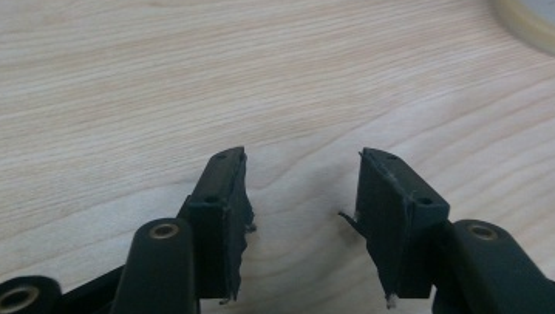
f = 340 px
The estimated depth of point column 336, row 255 from the camera is 10.6 centimeters.
The distance from the camera to point column 354, row 107 is 13.5 centimeters.
The range from the camera to point column 427, row 200 is 7.2 centimeters.
Of point column 382, row 31 and point column 76, row 110, the one with the larger depth is point column 382, row 31.
